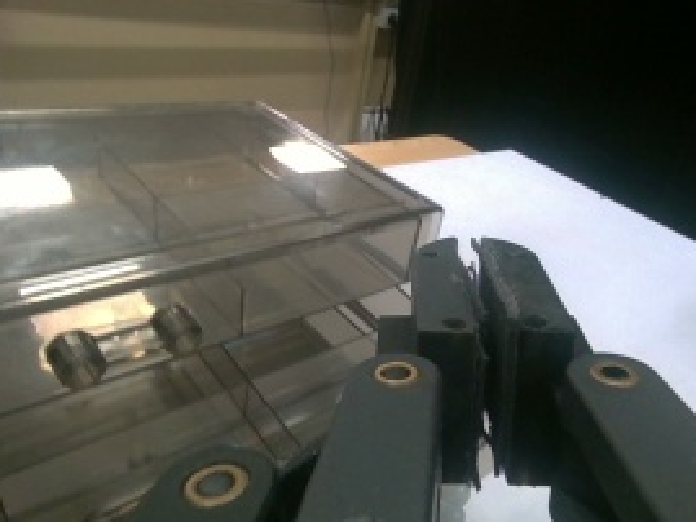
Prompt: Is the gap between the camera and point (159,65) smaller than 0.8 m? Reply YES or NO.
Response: NO.

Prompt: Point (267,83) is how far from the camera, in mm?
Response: 1642 mm.

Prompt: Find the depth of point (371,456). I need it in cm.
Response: 5.8 cm.

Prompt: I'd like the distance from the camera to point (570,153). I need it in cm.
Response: 107.5 cm.

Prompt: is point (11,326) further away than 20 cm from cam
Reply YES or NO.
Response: NO.

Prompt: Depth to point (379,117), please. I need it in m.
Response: 1.869 m.

